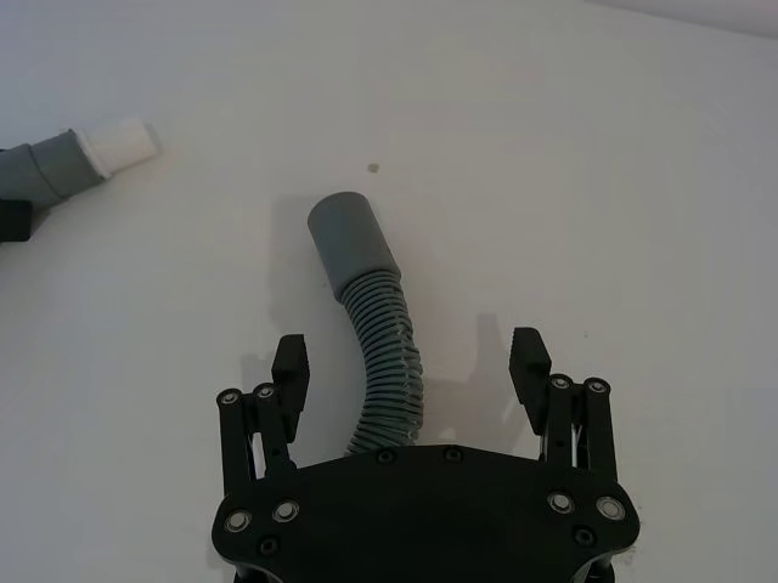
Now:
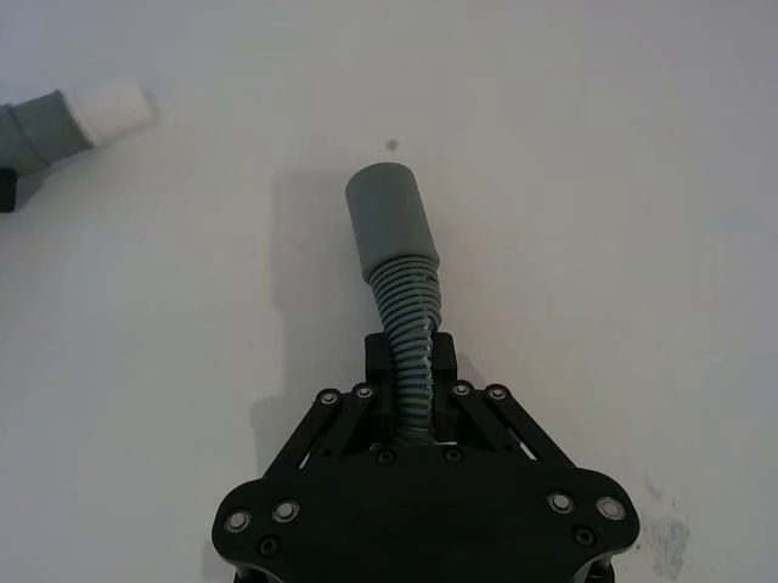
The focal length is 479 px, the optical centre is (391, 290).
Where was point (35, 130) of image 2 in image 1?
[51, 166]
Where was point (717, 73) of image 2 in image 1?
[672, 97]
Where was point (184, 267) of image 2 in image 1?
[186, 287]
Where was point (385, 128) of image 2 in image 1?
[368, 155]
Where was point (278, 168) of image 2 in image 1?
[271, 194]
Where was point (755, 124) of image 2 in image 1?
[706, 143]
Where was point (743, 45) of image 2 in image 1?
[695, 71]
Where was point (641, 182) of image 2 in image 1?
[602, 199]
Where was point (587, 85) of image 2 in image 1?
[553, 111]
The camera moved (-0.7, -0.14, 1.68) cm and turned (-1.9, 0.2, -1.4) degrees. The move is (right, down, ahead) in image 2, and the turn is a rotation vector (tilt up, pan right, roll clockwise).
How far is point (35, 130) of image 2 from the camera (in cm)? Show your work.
Same point in image 1: (51, 166)
Lens distortion: small
With the camera's turn undone = (51, 166) rotated by (1.9, -0.2, 1.4) degrees = (49, 140)
Shift in x = 49 - 35 = 14 px
Pixels from centre = 49 - 391 = -342 px
Depth = (focal length * move right - pixels from centre * move ahead) / shift = (479 * (-0.7) - (-342) * 1.68) / 14 = (-335.3 - (-574.56)) / 14 = 239.26 / 14 = 17.1 cm
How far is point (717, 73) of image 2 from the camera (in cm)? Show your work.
Same point in image 1: (672, 97)
Lens distortion: small
With the camera's turn undone = (672, 97) rotated by (1.9, -0.2, 1.4) degrees = (679, 86)
Shift in x = 679 - 717 = -38 px
Pixels from centre = 679 - 391 = 288 px
Depth = (focal length * move right - pixels from centre * move ahead) / shift = (479 * (-0.7) - 288 * 1.68) / (-38) = (-335.3 - 483.84) / (-38) = -819.14 / (-38) = 21.6 cm
